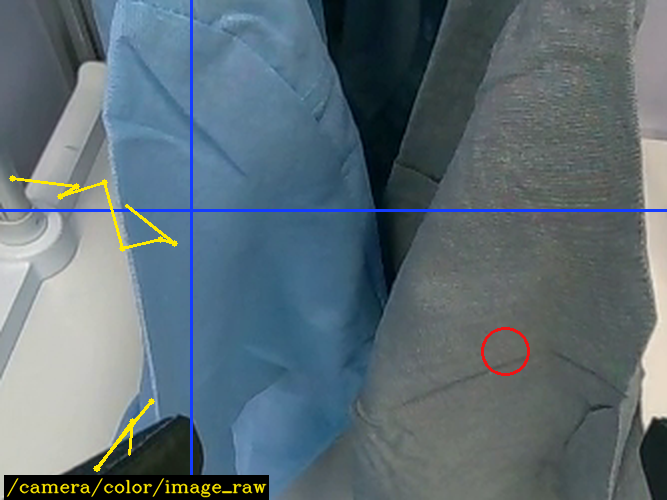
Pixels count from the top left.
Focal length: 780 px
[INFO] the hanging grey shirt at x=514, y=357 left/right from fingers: 27 millimeters right
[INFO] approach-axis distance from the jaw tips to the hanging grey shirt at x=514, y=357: 80 millimeters
